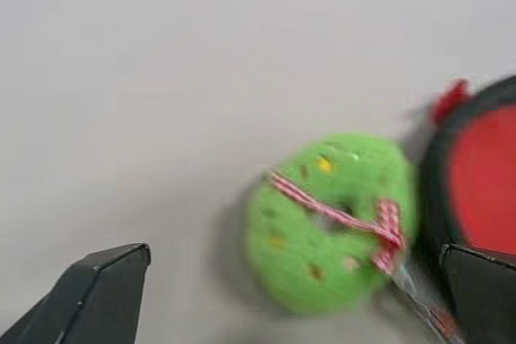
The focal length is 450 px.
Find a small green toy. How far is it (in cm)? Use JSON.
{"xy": [354, 179], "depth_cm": 15.9}
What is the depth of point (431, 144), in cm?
17.3
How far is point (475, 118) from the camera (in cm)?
18.5
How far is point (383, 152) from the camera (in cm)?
16.4
